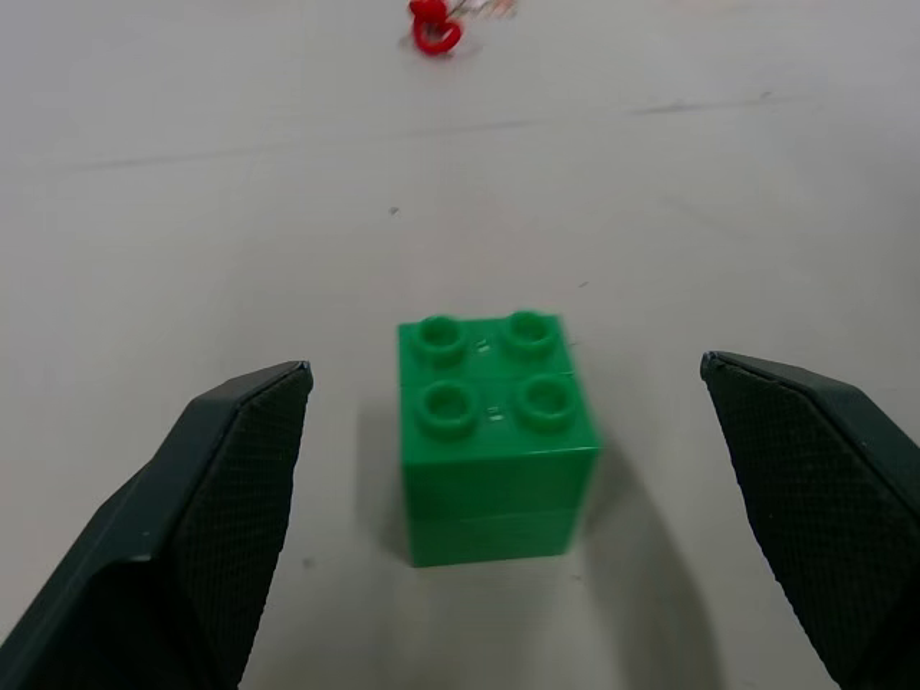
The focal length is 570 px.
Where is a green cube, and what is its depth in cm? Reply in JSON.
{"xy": [495, 433], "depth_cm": 9.5}
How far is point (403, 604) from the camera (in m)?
0.107
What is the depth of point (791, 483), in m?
0.075
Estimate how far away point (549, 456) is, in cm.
9.3
